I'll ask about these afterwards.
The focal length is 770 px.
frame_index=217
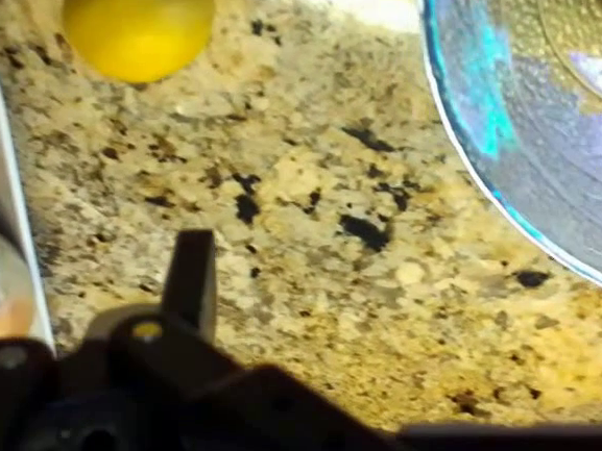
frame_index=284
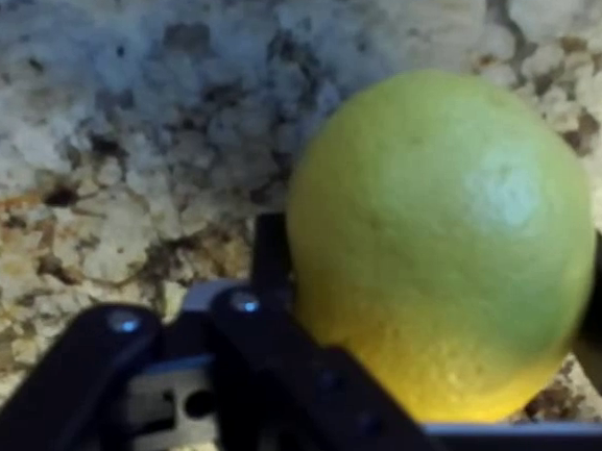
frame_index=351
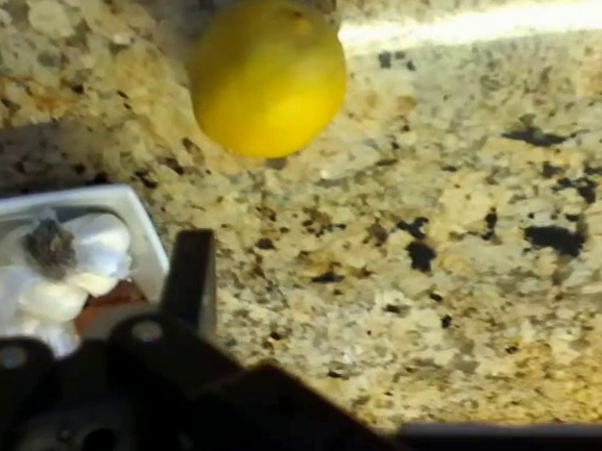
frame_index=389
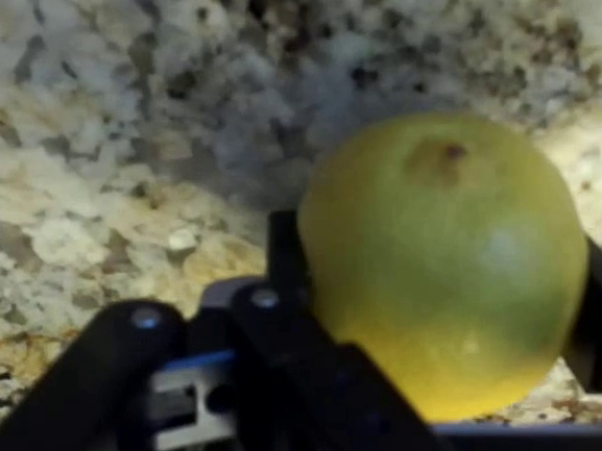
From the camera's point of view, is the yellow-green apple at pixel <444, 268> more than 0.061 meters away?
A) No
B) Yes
B
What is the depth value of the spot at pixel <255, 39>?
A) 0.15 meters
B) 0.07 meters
A
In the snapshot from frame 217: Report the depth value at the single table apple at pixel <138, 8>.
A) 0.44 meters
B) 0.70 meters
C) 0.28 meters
C
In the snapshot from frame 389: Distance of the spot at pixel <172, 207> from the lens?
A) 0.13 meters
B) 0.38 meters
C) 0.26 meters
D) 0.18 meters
D
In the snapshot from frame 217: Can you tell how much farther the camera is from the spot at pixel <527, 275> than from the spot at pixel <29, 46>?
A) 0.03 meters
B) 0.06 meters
B
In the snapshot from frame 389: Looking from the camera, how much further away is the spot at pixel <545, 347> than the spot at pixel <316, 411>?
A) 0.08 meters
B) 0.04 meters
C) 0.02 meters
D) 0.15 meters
B
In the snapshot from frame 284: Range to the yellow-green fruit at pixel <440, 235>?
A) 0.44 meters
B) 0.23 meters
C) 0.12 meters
C
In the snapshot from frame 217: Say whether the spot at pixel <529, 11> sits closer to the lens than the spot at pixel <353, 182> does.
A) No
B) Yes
B
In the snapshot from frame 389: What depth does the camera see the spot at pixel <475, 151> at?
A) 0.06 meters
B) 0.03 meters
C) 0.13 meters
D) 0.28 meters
C
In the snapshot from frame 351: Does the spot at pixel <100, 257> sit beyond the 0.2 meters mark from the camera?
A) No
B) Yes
B
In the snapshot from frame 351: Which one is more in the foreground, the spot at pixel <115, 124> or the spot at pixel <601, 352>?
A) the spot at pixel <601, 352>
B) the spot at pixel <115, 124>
B
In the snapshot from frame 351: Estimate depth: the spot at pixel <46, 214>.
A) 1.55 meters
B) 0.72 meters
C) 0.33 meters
C
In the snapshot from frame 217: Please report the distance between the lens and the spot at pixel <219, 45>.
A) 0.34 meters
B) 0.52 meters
A
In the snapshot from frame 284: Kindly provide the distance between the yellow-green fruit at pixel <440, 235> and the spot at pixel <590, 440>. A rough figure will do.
0.04 meters
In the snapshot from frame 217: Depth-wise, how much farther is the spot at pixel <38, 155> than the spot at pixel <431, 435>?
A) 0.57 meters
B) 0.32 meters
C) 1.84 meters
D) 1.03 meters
B
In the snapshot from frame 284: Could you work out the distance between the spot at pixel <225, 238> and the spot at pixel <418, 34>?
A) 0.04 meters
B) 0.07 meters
B
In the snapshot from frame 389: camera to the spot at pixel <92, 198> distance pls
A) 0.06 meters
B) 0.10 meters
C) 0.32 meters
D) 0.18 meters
D
